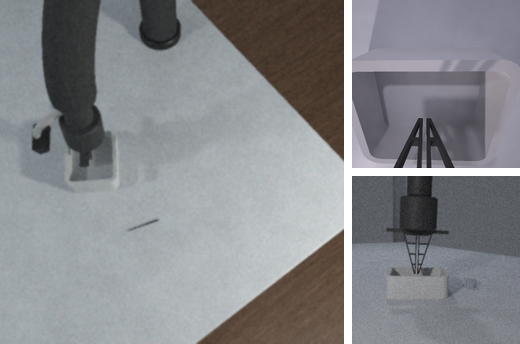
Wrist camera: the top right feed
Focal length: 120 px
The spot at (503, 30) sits 10.3 cm from the camera.
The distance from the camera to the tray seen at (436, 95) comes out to 12.3 cm.
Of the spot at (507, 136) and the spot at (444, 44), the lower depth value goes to the spot at (444, 44).
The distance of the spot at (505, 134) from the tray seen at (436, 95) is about 10.1 cm.
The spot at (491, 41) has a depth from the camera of 10.6 cm.
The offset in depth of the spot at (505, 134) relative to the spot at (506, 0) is 6.1 cm.
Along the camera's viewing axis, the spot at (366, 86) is 9.5 cm out.
